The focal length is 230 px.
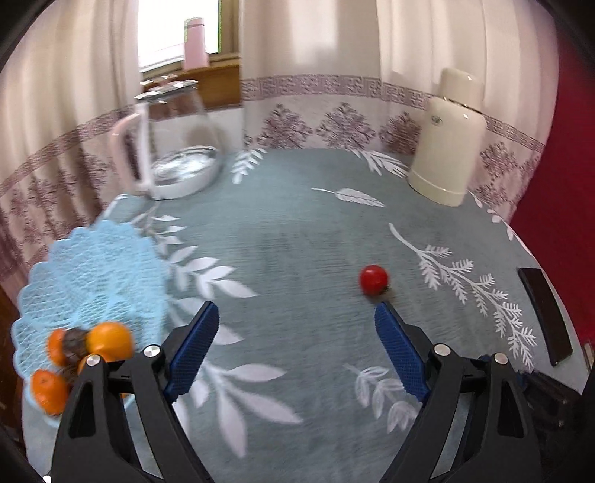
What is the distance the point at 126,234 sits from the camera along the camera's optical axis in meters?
0.191

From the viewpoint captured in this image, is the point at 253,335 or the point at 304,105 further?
the point at 304,105

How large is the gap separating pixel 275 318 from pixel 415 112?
0.600 meters

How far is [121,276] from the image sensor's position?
0.198 m

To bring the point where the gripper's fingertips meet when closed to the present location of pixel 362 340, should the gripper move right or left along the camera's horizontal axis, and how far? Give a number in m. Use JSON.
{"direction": "right", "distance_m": 0.057}

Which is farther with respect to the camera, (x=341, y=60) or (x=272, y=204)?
(x=341, y=60)

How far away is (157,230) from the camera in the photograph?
278 mm

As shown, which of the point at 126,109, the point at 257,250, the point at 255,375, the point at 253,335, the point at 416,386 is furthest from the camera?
the point at 126,109

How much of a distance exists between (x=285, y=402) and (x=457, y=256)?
0.267 metres

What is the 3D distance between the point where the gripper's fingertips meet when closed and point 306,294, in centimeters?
8.4

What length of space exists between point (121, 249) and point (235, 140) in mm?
427

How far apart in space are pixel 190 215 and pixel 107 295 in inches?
6.46

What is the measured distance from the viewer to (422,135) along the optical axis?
33.3cm

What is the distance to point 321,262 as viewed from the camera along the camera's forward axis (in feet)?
0.795

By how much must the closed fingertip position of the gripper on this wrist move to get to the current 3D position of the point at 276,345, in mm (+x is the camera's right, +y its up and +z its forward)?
(-16, -49, 45)

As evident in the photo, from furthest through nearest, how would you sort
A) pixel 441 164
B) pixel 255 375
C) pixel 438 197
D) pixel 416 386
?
1. pixel 438 197
2. pixel 441 164
3. pixel 255 375
4. pixel 416 386

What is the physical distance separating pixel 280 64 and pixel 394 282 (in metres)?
0.486

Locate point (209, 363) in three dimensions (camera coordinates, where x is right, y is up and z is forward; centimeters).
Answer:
(-6.9, -9.8, 15.8)

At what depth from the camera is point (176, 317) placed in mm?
188

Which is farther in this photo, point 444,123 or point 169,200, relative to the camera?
point 169,200

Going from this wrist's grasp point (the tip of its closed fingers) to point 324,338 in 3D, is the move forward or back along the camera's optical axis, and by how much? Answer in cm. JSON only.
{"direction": "forward", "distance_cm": 5.0}

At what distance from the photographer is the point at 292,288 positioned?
0.713ft

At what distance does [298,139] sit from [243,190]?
0.261 metres

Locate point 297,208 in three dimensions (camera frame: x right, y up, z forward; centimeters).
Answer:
(0.3, 4.8, 31.3)

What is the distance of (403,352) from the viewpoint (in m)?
0.078

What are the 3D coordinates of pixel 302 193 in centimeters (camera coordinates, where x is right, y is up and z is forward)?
(1.0, 7.7, 34.2)

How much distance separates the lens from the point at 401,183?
0.390 metres
